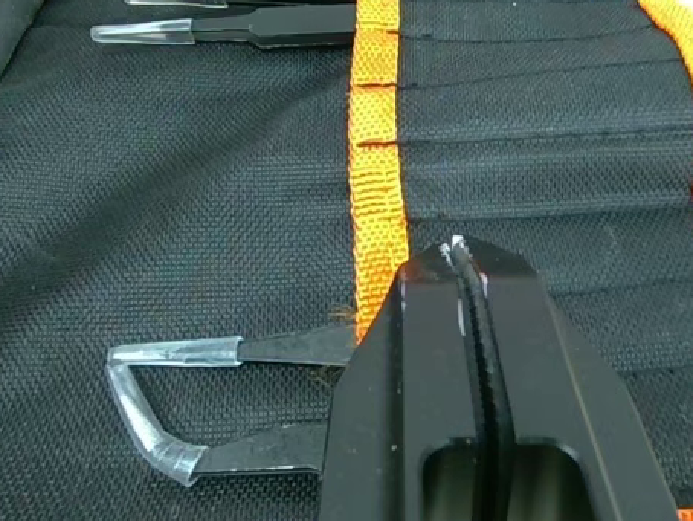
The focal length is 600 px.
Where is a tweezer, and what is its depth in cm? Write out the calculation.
Position in the image: (306, 25)
Edges: (92, 35), (354, 23)
Apparent span = √((354 − 92)² + (35 − 23)²) = 262 px
True span ≈ 6.2 cm
Depth = focal length × true span ÷ apparent span = 600 × 6.2 ÷ 262 = 14.2 cm
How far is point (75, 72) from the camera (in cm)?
13.6
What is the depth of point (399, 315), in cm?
7.3
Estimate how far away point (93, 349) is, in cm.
10.2
